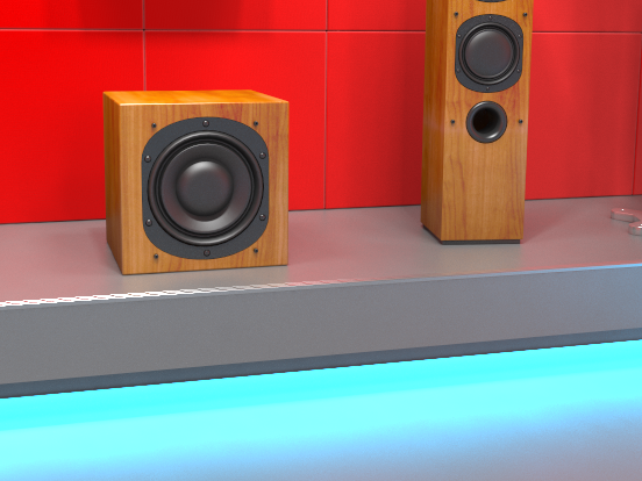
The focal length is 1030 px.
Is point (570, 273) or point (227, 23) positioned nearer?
point (570, 273)

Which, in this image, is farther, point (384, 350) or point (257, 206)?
point (384, 350)

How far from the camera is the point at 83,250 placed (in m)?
2.39

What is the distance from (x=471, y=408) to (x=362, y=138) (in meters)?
1.01

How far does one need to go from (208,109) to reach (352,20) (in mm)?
826

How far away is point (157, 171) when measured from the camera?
2.13 m

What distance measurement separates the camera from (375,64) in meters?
2.87

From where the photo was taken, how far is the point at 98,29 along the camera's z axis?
2634mm

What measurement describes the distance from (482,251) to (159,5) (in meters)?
1.05

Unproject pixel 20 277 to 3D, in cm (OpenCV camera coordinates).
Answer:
(-62, 8, 214)

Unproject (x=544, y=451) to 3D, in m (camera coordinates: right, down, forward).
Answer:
(0.41, 0.39, 1.93)

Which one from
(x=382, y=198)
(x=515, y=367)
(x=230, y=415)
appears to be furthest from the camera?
(x=382, y=198)

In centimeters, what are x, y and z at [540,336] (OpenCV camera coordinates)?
(48, 21, 228)

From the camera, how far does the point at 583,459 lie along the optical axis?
74.7 inches

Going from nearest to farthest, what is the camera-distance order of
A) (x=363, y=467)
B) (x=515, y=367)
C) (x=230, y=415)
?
(x=363, y=467), (x=230, y=415), (x=515, y=367)

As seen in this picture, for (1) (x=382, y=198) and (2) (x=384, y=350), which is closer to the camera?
(2) (x=384, y=350)

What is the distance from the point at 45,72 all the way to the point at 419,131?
1048 mm

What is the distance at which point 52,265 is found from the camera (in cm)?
224

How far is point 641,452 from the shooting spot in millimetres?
1931

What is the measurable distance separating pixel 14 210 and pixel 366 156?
972 mm

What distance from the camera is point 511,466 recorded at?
73.4 inches

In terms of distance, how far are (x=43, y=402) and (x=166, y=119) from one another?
636 millimetres

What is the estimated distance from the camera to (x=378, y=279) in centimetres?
215
